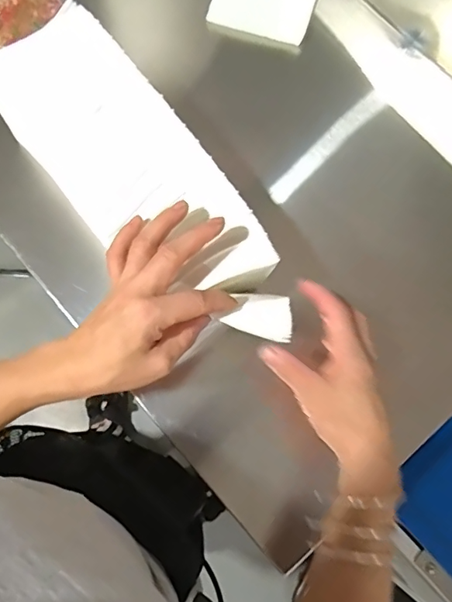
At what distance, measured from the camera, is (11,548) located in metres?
0.23

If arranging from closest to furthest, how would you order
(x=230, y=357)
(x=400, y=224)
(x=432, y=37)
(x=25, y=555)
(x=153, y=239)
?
(x=25, y=555)
(x=153, y=239)
(x=432, y=37)
(x=400, y=224)
(x=230, y=357)

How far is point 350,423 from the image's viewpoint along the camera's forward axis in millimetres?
369

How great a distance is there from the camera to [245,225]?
1.315ft

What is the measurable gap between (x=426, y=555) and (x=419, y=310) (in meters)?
0.30

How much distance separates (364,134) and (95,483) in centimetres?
56.1

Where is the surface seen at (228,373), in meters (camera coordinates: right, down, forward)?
(0.004, 0.142, 0.934)

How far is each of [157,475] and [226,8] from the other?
52.9cm

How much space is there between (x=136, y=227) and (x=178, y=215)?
0.118 feet

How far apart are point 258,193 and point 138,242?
424 millimetres

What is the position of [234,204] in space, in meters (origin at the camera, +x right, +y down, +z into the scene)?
(0.006, -0.079, 0.403)

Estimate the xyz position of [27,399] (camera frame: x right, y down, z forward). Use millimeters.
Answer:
(-144, 72, 336)

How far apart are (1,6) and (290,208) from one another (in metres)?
0.43

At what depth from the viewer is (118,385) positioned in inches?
13.37

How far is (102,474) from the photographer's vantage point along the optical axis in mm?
457

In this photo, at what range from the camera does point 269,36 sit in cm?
57.3

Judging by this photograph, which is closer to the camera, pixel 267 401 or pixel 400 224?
pixel 400 224

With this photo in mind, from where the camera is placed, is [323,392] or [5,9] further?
[5,9]

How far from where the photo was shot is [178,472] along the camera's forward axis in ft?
1.57

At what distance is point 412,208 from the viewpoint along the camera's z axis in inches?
26.11

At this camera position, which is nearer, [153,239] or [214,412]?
[153,239]

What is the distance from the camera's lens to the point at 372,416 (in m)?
0.37

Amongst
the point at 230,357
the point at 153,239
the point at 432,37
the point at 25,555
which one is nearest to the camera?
the point at 25,555
